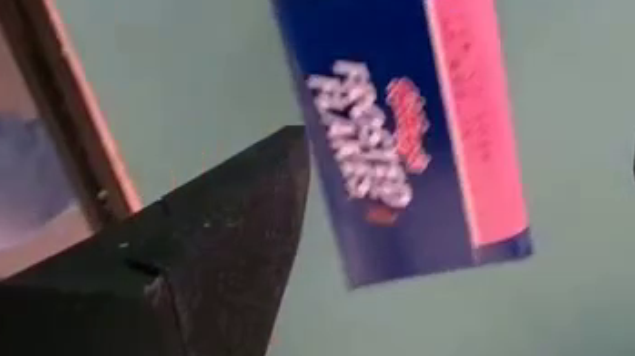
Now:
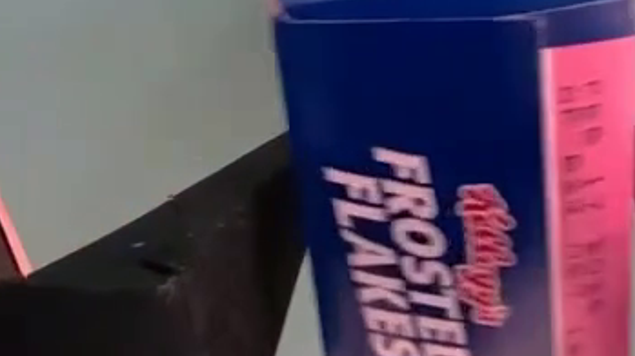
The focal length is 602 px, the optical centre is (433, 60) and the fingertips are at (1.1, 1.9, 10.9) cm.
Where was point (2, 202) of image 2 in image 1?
[117, 156]
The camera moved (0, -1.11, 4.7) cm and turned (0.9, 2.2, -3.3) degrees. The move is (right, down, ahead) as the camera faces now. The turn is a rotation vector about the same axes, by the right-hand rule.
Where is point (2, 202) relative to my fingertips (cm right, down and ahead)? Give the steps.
Match in image 1: (117, 156)
Lens distortion: small
With the camera's turn undone = (117, 156) rotated by (-0.9, -2.2, 3.3) degrees = (81, 148)
Shift in x = 81 - 2 = 79 px
Pixels from centre = 81 - 433 = -352 px
Depth = (focal length · move right - pixels from centre · move ahead) / shift = (602 · 0 - (-352) · 4.7) / 79 = (0 - (-1654.4)) / 79 = 1654.4 / 79 = 20.9 cm
Right of the camera ≈ -15.2 cm
Down from the camera ≈ 5.0 cm
From the fingertips = (right, down, depth) - fingertips = (-15.2, 5.0, 20.9) - (1.1, 1.9, 10.9) = (-16.3, 3.1, 10.0) cm
Between the fingers? no
